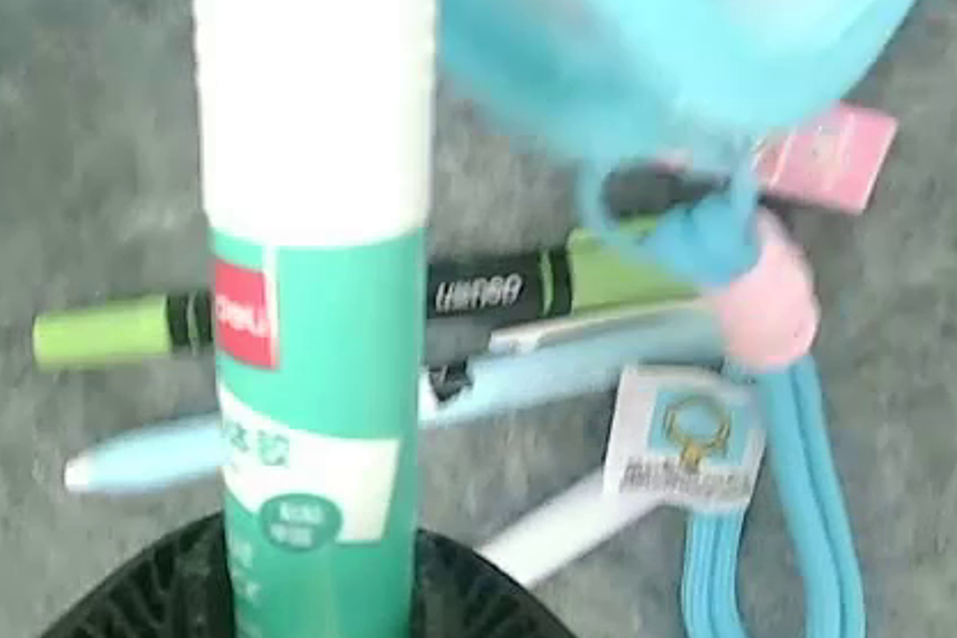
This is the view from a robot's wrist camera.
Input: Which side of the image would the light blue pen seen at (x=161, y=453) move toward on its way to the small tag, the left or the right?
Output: right
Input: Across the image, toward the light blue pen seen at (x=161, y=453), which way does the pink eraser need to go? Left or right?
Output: left
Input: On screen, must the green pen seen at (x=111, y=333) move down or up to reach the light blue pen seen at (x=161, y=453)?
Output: down
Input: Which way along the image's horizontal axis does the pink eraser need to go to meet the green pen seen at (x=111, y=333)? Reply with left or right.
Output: left
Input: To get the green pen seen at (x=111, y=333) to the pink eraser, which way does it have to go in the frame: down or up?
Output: up
